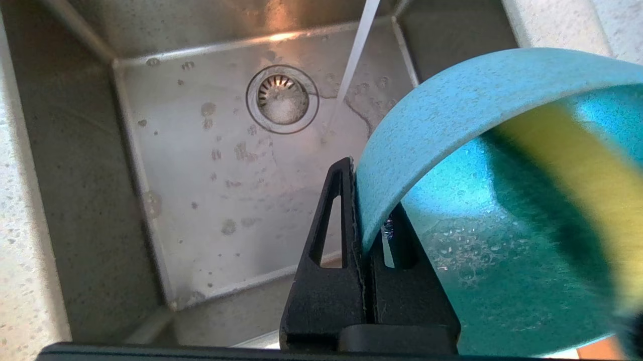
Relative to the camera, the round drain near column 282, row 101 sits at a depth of 20.3 inches.
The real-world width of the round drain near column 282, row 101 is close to 4.5 inches.
